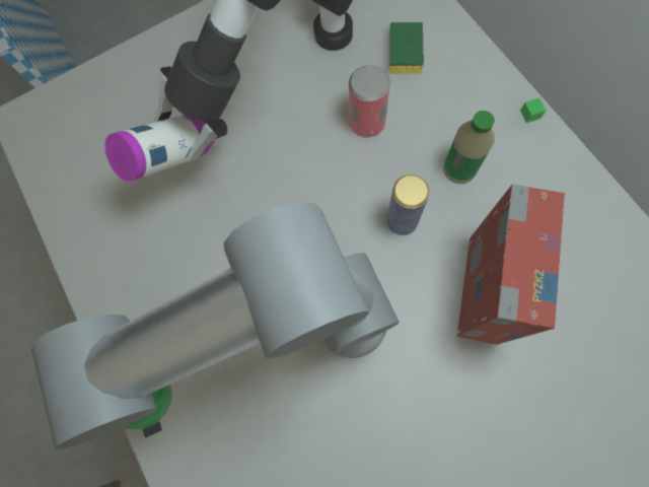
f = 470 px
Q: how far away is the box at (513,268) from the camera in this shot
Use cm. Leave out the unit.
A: 54.4
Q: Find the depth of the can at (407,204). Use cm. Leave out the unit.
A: 66.7
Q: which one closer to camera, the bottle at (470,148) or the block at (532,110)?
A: bottle
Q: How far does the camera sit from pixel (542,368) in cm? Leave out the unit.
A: 71.9
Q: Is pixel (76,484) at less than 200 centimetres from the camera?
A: yes
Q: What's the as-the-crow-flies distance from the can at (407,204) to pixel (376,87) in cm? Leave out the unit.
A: 20.5
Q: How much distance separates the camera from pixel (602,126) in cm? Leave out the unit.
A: 117.6
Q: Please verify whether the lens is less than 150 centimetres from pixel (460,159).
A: yes
